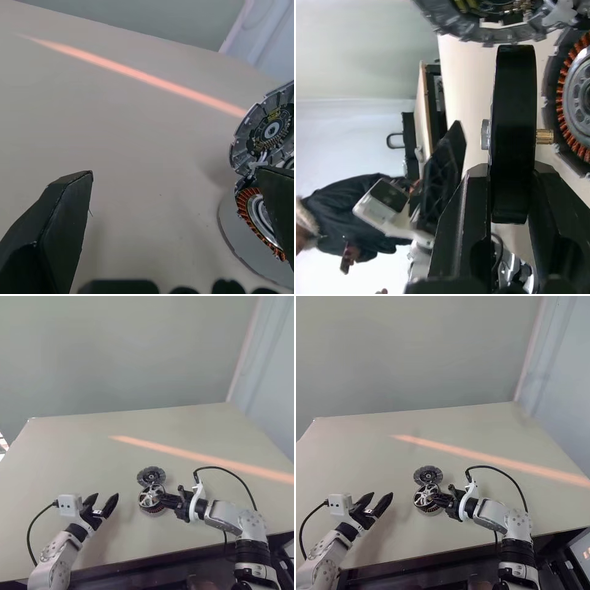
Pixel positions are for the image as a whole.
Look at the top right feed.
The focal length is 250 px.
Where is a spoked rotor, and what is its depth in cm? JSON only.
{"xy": [513, 133], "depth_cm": 8.2}
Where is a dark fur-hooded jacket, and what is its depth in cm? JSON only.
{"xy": [317, 225], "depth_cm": 100.9}
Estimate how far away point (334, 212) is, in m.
1.020
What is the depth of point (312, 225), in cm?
100.5
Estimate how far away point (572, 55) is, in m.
0.159
